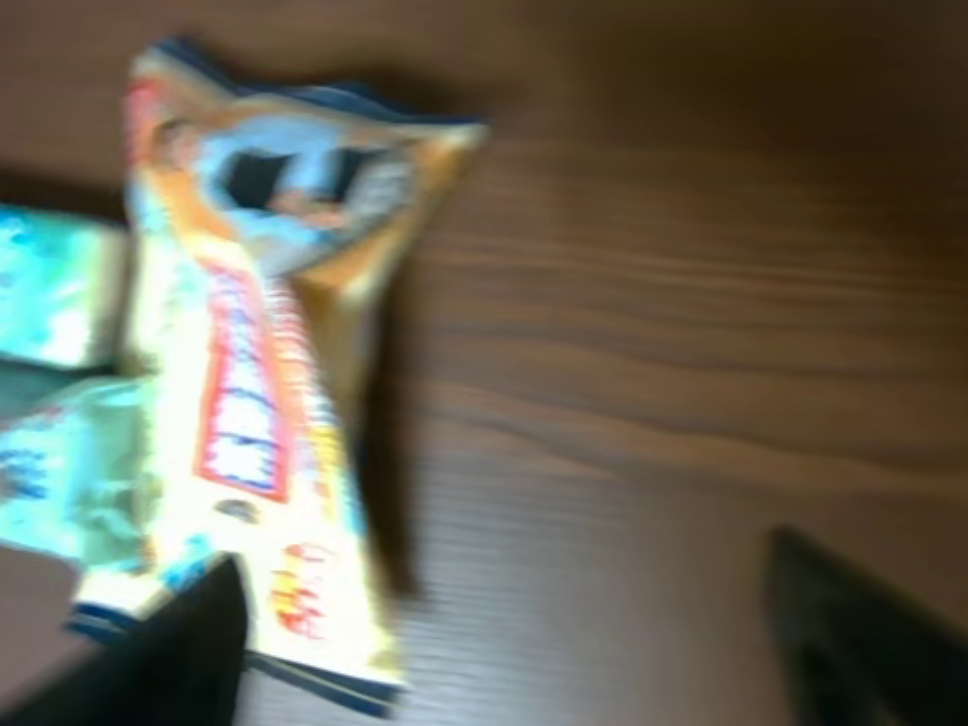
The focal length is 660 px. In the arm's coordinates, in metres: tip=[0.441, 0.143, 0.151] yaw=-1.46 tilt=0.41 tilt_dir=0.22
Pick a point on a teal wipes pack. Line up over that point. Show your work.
Teal wipes pack: at (5, 273)
Spot straight below the gripper: (513, 438)
Offset right in the picture ≈ -0.181 m
Offset up in the picture ≈ 0.062 m
Picture right, in the arm's axes = (cos(yaw), sin(yaw)) = (cos(-1.46), sin(-1.46)) = (0.111, -0.994)
Picture up, in the arm's axes = (-sin(yaw), cos(yaw)) = (0.994, 0.111)
Move = offset right × picture right + offset up × picture up = -0.181 × (0.111, -0.994) + 0.062 × (0.994, 0.111) = (0.042, 0.187) m
Target = tip + move = (0.441, 0.143) + (0.042, 0.187) = (0.483, 0.330) m
Length of the move = √(0.042² + 0.187²) = 0.192 m
Already lined up (within 0.02 m)? 0.192 ≥ 0.02, so no
